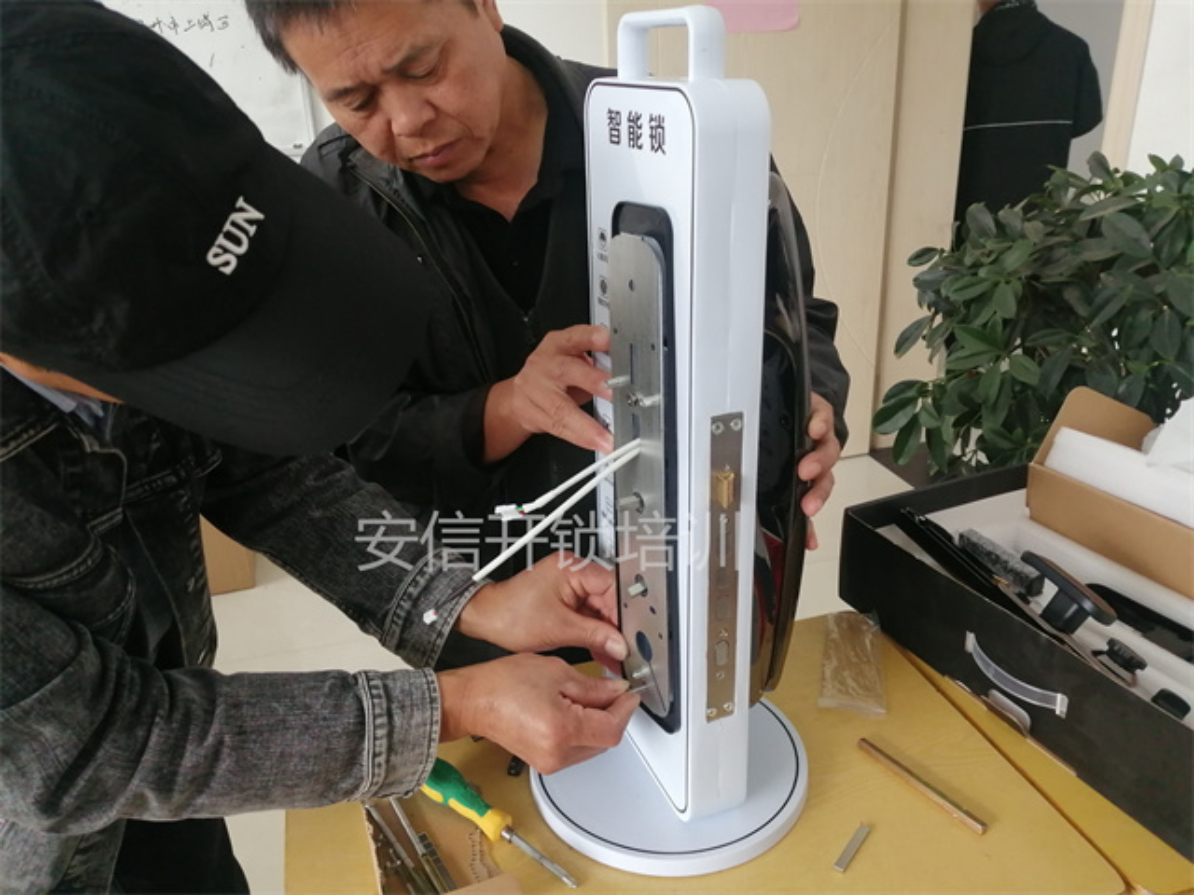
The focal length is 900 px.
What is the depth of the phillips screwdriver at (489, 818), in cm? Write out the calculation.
Edges: (426, 779), (577, 882)
Real size parallel to the image plane ≈ 14.4 cm
Size in the image = √((577 - 426)² + (882 - 779)²) = 183 px
Depth = focal length · real size / size in the image = 900 · 14.4 / 183 = 70.8 cm
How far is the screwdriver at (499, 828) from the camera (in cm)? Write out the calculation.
Edges: (426, 778), (577, 882)
Real size parallel to the image plane ≈ 14.4 cm
Size in the image = √((577 - 426)² + (882 - 778)²) = 183 px
Depth = focal length · real size / size in the image = 900 · 14.4 / 183 = 70.8 cm
